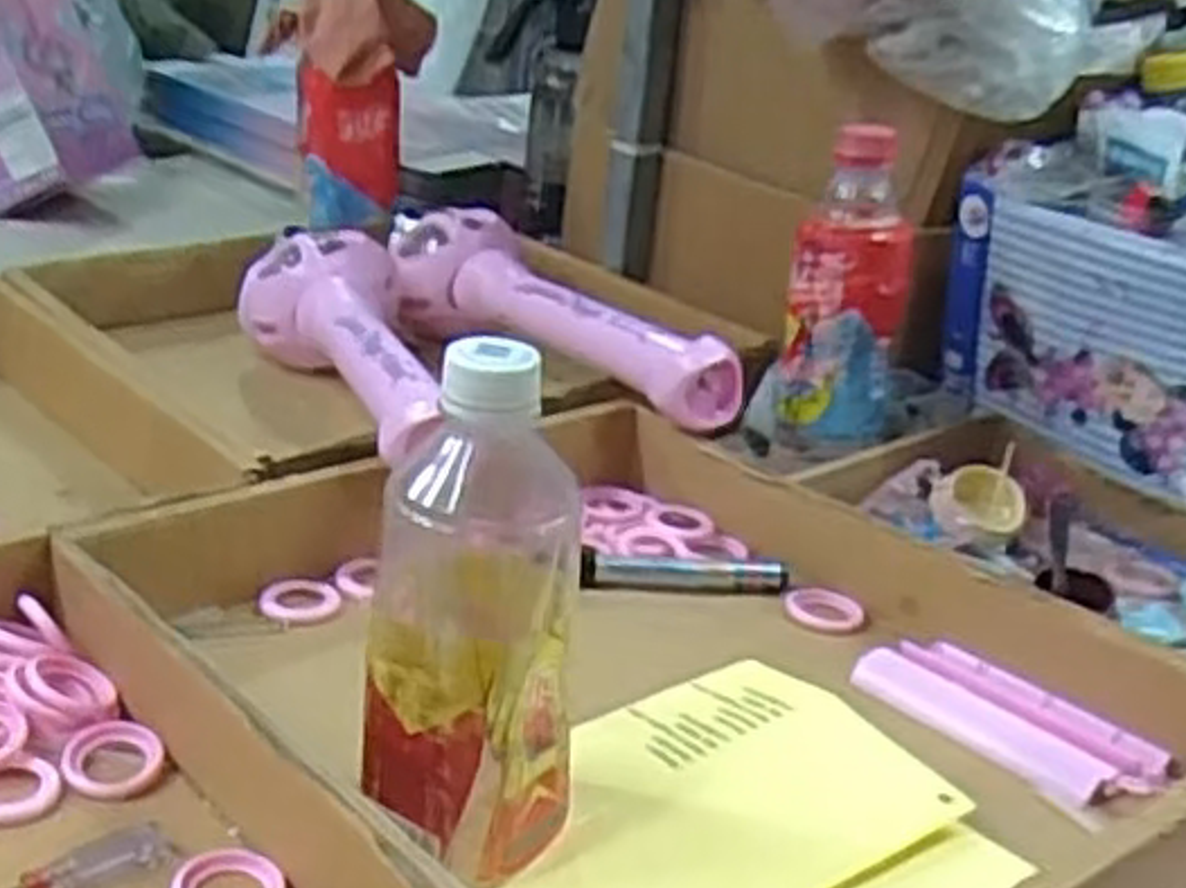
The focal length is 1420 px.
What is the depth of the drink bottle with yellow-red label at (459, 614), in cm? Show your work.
Opposite edges: (493, 336), (472, 887)
Real size ≈ 18.9 cm
Size in the image = √((493 − 472)² + (887 − 336)²) = 551 px
Distance from the camera = focal length × real size ÷ size in the image = 1420 × 18.9 ÷ 551 = 48.7 cm
